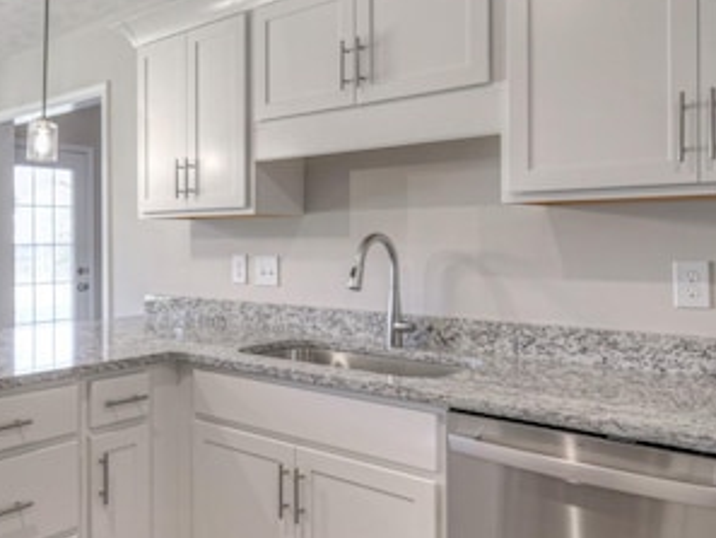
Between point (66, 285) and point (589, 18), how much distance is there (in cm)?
447

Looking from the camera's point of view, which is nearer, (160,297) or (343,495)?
(343,495)

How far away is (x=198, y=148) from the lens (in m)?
2.71

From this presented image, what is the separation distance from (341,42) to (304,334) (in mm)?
1124

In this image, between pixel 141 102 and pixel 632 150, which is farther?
pixel 141 102

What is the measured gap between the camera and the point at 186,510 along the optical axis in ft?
7.80

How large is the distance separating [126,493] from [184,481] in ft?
0.76

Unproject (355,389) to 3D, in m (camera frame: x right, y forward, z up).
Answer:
(-0.02, 1.93, -0.33)

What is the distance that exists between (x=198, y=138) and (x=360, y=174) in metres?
0.66

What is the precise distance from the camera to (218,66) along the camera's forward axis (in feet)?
8.54

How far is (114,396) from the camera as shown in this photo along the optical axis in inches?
83.7

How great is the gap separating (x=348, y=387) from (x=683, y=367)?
0.91 m

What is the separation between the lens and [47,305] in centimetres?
499

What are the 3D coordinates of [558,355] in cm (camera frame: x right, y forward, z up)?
(59, 224, -26)

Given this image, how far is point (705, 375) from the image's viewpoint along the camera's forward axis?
2.03m

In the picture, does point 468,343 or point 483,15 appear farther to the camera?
point 468,343

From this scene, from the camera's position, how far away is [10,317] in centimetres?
441

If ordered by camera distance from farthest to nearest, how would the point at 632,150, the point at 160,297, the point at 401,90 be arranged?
the point at 160,297 → the point at 401,90 → the point at 632,150

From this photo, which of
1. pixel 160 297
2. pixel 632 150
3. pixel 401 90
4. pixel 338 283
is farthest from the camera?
pixel 160 297

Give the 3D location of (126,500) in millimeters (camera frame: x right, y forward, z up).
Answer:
(-759, 2191, -751)

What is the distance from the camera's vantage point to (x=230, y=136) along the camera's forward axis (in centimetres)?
260

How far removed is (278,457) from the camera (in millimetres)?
2108

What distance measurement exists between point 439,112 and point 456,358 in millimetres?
792
